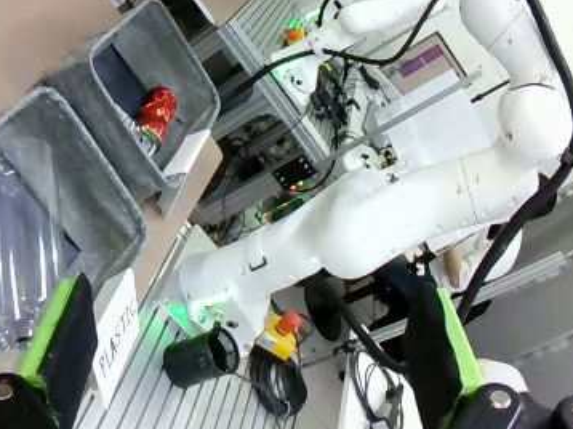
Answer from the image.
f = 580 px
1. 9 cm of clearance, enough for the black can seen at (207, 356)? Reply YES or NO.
YES
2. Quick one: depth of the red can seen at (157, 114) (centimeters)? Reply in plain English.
In this image, the depth of the red can seen at (157, 114) is roughly 86.5 cm.
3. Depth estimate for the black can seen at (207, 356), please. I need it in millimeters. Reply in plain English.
The depth of the black can seen at (207, 356) is 893 mm.
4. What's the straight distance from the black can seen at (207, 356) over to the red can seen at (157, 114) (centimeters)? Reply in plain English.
The direct distance between the black can seen at (207, 356) and the red can seen at (157, 114) works out to 39.0 cm.
